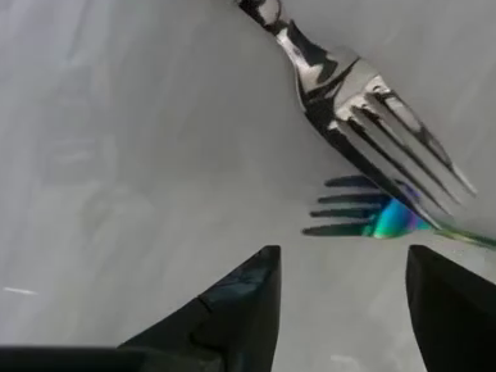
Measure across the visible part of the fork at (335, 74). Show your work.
Physical size ≈ 2.3 cm
Opposite edges: (302, 106), (357, 55)
Apparent size = √((357 − 302)² + (106 − 55)²) = 75 px
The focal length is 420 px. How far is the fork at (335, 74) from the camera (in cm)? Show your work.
Distance = focal length × physical size ÷ apparent size = 420 × 2.3 ÷ 75 = 12.9 cm
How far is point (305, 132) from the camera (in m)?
0.132
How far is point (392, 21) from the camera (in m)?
0.125
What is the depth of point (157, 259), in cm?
13.6
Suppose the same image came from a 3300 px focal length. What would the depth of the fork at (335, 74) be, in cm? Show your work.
Distance = focal length × physical size ÷ apparent size = 3300 × 2.3 ÷ 75 = 101.2 cm
